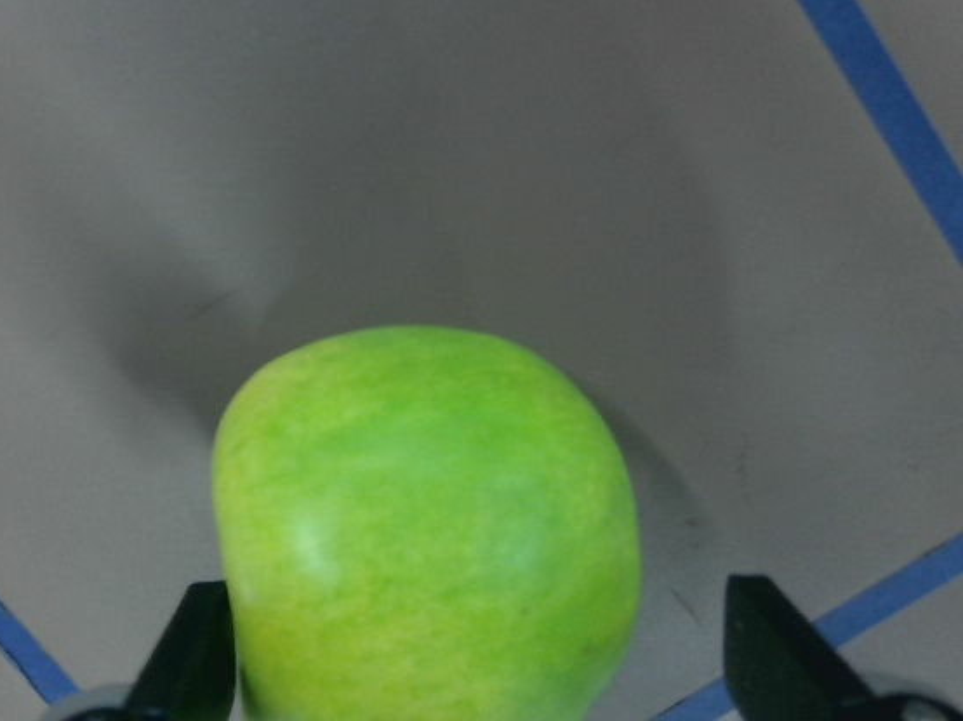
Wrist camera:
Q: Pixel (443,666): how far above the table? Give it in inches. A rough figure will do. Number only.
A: 3
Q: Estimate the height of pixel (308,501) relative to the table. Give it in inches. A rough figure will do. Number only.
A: 3
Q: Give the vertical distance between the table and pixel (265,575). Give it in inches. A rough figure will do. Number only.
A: 3
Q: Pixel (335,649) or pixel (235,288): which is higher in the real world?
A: pixel (335,649)
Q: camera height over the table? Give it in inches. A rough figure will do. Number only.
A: 7
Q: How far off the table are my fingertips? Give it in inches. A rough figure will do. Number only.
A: 1
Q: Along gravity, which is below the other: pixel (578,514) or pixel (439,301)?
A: pixel (439,301)
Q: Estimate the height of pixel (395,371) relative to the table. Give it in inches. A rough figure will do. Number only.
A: 2
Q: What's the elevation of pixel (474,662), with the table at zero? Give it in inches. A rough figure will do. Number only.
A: 3
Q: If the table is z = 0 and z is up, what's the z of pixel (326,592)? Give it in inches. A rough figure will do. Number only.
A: 3
